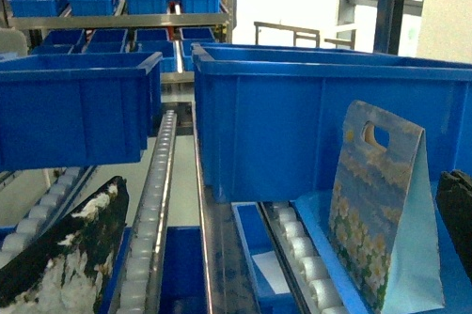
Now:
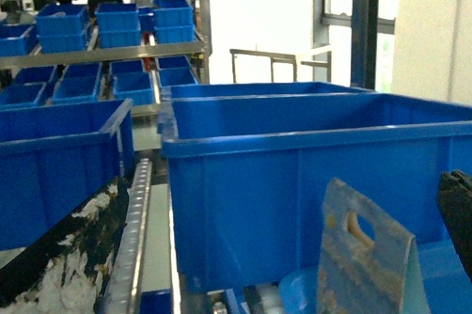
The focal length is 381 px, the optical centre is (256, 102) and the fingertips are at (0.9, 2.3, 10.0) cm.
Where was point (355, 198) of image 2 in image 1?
[374, 112]
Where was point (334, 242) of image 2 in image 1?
[351, 153]
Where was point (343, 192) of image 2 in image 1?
[363, 109]
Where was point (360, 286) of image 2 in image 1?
[372, 185]
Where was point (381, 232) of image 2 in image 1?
[395, 133]
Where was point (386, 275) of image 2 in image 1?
[397, 167]
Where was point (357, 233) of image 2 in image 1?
[373, 143]
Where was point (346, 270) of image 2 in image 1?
[360, 176]
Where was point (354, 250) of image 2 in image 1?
[369, 156]
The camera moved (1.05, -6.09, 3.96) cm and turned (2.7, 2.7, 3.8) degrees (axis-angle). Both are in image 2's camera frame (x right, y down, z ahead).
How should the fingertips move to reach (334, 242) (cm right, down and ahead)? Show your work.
Same point in image 1: (351, 153)
Lens distortion: small
Without the rotation = (351, 153) rotated by (-2.7, -2.7, -3.8) degrees = (336, 165)
Shift in y = 165 - 242 = -77 px
Pixels from centre = 165 - 102 = 63 px
Depth = (focal length × move down - pixels from centre × move ahead) / shift = (381 × (-6.09) - 63 × 3.96) / (-77) = (-2320.29 - 249.48) / (-77) = -2569.77 / (-77) = 33.4 cm
Right of the camera = (x - centre x) × depth / focal length = (334 - 256) × 33.4 / 381 = 6.8 cm
Down from the camera = (y - centre y) × depth / focal length = (242 - 102) × 33.4 / 381 = 12.3 cm
From the fingertips = (right, down, depth) - fingertips = (6.8, 12.3, 33.4) - (0.9, 2.3, 10.0) = (5.9, 10.0, 23.4) cm
Between the fingers? no
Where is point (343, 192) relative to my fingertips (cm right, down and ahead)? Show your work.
Same point in image 1: (363, 109)
Lens distortion: small
Without the rotation = (363, 109) rotated by (-2.7, -2.7, -3.8) degrees = (345, 120)
Shift in y = 120 - 192 = -72 px
Pixels from centre = 120 - 102 = 18 px
Depth = (focal length × move down - pixels from centre × move ahead) / shift = (381 × (-6.09) - 18 × 3.96) / (-72) = (-2320.29 - 71.28) / (-72) = -2391.57 / (-72) = 33.2 cm
Right of the camera = (x - centre x) × depth / focal length = (343 - 256) × 33.2 / 381 = 7.6 cm
Down from the camera = (y - centre y) × depth / focal length = (192 - 102) × 33.2 / 381 = 7.8 cm
From the fingertips = (right, down, depth) - fingertips = (7.6, 7.8, 33.2) - (0.9, 2.3, 10.0) = (6.7, 5.5, 23.2) cm
Between the fingers? no
